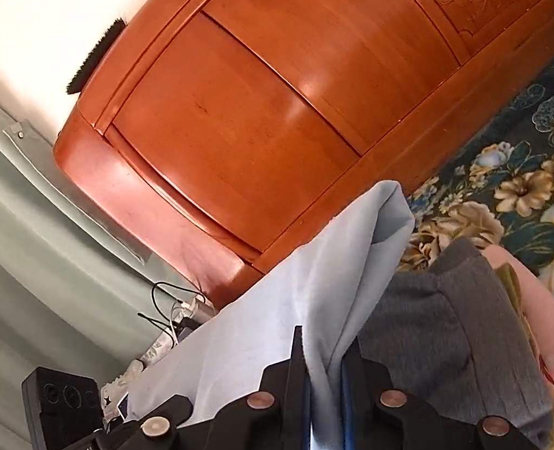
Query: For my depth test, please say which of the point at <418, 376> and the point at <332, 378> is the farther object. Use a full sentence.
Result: Between the point at <418, 376> and the point at <332, 378>, the object deeper in the scene is the point at <418, 376>.
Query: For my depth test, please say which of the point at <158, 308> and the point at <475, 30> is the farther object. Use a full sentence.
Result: Between the point at <158, 308> and the point at <475, 30>, the object deeper in the scene is the point at <158, 308>.
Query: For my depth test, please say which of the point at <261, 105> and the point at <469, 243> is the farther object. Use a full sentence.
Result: Between the point at <261, 105> and the point at <469, 243>, the object deeper in the scene is the point at <261, 105>.
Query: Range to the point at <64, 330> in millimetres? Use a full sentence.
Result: From the lens, the point at <64, 330> is about 909 mm away.
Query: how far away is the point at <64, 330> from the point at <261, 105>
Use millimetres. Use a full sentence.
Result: The distance of the point at <261, 105> from the point at <64, 330> is about 945 mm.
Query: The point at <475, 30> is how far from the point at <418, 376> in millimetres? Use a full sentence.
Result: The point at <418, 376> and the point at <475, 30> sit about 603 mm from each other.
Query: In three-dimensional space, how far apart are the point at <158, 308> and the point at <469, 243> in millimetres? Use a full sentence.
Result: A straight line from the point at <158, 308> to the point at <469, 243> would be 833 mm long.
